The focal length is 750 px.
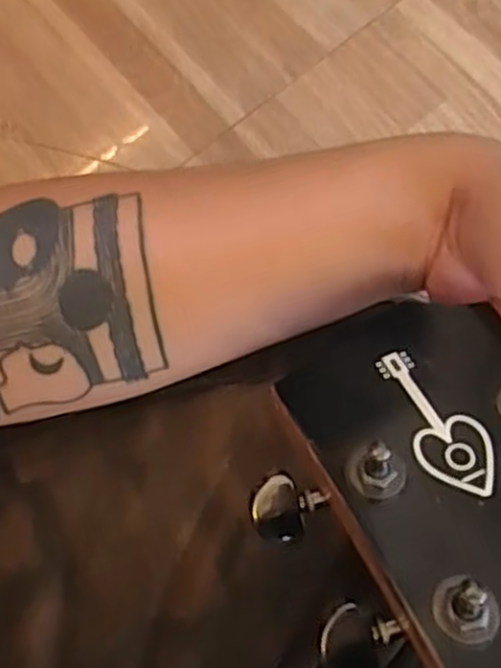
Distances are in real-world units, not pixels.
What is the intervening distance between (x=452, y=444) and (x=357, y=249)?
0.299 ft

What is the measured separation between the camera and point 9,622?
0.323 meters

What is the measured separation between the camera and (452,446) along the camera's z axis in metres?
0.218

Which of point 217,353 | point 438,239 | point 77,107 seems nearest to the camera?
point 438,239

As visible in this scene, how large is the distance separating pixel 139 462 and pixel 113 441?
0.017 metres

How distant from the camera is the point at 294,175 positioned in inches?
10.99

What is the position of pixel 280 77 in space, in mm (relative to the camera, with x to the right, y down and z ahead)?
(25, -215, 607)

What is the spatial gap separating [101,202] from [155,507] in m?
0.126

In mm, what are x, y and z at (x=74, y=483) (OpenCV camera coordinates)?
(-76, 63, 331)

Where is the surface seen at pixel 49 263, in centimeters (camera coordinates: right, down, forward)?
(-7.7, -2.7, 28.3)

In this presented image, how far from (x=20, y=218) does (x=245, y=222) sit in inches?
3.51

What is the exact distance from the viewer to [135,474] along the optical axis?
0.323 m

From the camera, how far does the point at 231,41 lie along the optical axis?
606 mm

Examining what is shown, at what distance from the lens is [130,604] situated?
319 mm

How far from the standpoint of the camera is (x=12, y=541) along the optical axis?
33.2 centimetres

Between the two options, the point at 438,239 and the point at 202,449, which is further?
the point at 202,449

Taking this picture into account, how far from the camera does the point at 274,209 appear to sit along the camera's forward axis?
281 millimetres

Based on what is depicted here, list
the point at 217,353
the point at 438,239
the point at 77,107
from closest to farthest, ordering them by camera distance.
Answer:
1. the point at 438,239
2. the point at 217,353
3. the point at 77,107

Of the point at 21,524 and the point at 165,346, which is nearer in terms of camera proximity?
the point at 165,346

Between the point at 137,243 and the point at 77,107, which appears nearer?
the point at 137,243

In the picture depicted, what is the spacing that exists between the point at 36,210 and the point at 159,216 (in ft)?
0.161

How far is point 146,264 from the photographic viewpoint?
28.7 cm
